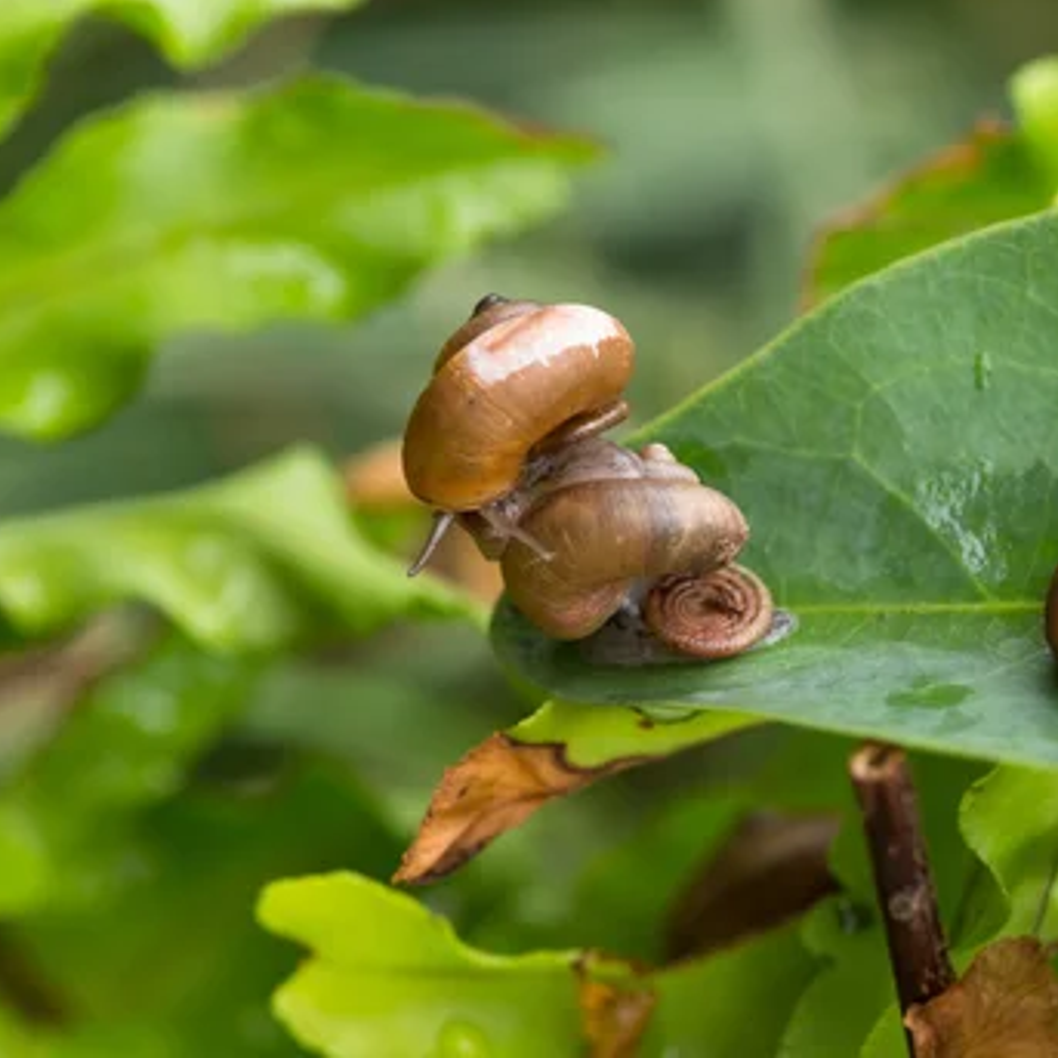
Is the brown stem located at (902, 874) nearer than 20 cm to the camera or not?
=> Yes.
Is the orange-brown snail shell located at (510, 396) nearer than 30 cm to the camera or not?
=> Yes.
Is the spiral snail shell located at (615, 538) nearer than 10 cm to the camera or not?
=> No.
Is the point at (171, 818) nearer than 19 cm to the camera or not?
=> No.
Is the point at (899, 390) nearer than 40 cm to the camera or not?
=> Yes.
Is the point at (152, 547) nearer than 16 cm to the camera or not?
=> No.
